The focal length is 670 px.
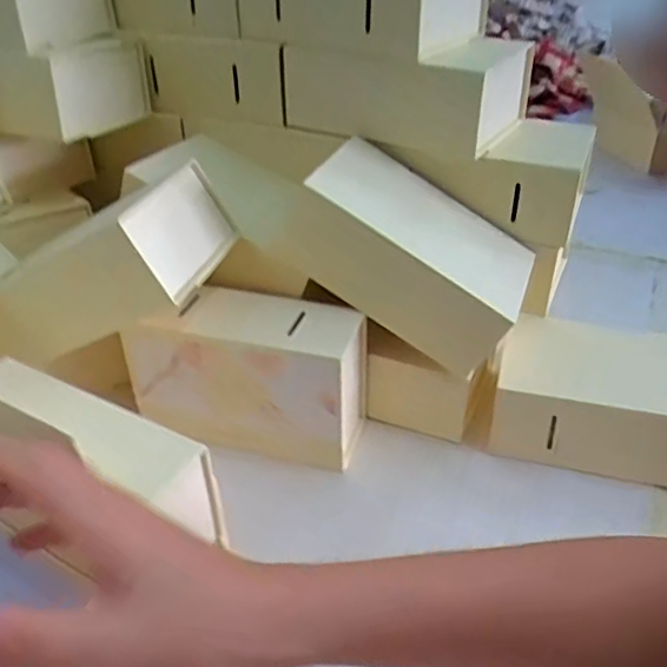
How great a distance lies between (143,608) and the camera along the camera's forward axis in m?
0.227

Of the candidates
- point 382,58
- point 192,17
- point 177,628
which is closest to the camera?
point 177,628

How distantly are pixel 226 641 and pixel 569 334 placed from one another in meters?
0.372

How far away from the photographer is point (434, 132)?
44.9cm

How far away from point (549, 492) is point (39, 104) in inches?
17.98

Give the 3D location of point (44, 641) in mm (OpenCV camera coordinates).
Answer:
(-92, 98, 213)

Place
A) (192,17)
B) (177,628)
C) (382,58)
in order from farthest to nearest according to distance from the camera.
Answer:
1. (192,17)
2. (382,58)
3. (177,628)

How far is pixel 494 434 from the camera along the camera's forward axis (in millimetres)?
466

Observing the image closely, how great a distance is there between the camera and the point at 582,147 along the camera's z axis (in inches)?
19.65

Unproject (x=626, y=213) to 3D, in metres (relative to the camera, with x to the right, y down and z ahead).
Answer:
(0.344, -0.140, 0.790)

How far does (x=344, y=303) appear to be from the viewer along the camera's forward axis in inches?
17.75

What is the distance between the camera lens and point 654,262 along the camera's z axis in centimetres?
67.0

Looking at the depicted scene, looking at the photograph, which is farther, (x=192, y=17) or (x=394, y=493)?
(x=192, y=17)

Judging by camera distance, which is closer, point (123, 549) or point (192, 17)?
point (123, 549)

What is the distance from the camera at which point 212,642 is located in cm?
23.3

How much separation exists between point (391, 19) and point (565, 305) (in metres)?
0.346

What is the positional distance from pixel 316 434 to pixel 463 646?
201mm

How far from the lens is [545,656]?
0.914 feet

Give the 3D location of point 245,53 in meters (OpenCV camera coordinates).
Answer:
(-0.067, -0.215, 0.517)

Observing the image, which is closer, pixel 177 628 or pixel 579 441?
pixel 177 628

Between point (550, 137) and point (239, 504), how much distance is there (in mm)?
344

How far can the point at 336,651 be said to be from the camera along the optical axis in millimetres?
250

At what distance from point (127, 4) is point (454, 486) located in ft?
1.502
